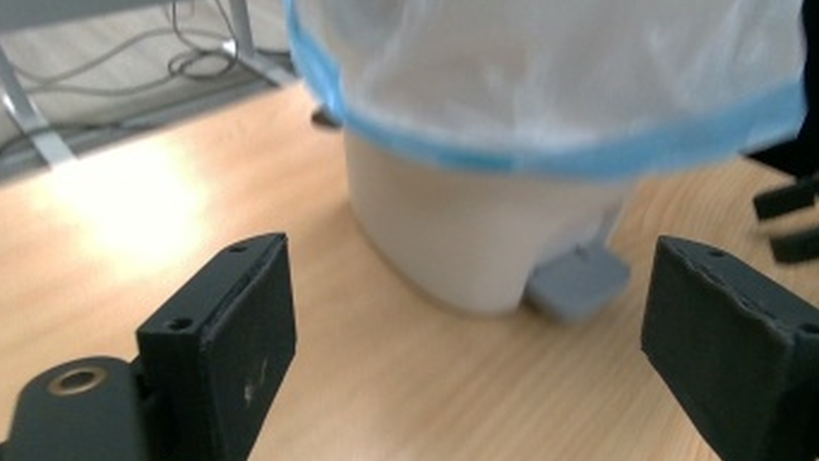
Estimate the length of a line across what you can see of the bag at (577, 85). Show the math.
Actual size ~ 22.9 cm
Endpoints: (308, 85), (800, 85)
Size in the image = 800 - 308 = 492 px
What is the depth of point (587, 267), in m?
0.333
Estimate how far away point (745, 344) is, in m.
0.079
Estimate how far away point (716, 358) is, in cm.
8.6
